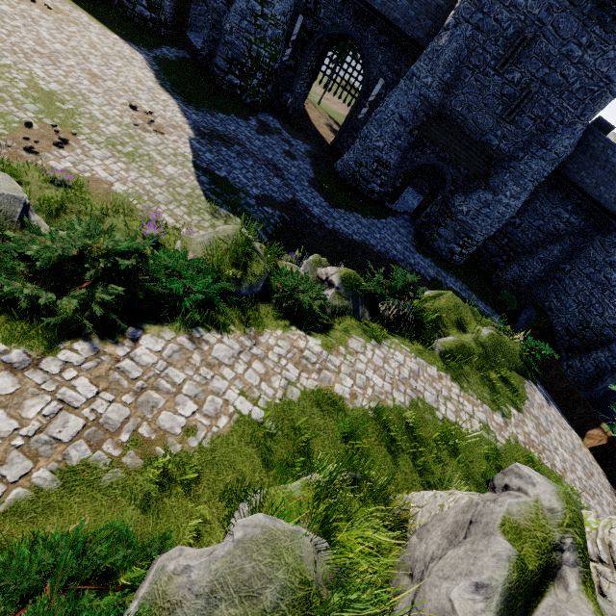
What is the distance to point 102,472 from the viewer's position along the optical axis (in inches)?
164

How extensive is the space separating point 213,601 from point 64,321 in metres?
4.52

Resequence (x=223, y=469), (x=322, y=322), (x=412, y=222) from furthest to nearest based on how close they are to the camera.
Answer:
1. (x=412, y=222)
2. (x=322, y=322)
3. (x=223, y=469)

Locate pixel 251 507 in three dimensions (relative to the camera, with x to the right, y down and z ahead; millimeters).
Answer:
(-761, 2700, 4164)

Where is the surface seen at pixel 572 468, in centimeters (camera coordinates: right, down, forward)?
(938, 569, 1093)

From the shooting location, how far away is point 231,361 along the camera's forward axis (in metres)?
6.34

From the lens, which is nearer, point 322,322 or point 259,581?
point 259,581

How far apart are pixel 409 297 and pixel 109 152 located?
41.6 ft

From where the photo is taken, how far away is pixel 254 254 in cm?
841

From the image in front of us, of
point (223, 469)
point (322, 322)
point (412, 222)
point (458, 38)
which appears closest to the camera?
point (223, 469)

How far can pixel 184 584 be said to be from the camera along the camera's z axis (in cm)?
314

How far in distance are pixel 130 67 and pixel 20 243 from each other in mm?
17097

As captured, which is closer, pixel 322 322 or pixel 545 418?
pixel 322 322

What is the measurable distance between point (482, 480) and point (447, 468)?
1264mm

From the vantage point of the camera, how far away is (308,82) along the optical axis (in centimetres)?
2655

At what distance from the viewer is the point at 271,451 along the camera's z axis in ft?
18.3

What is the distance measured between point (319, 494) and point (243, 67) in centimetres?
2569

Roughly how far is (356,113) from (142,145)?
56.8ft

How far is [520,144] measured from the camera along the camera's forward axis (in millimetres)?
19031

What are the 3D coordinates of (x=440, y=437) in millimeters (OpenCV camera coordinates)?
(3568, 3491, 8305)

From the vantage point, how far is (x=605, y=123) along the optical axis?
70.2ft

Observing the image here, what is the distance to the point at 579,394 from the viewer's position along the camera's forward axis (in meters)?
15.8

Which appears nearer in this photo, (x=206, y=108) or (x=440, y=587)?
(x=440, y=587)
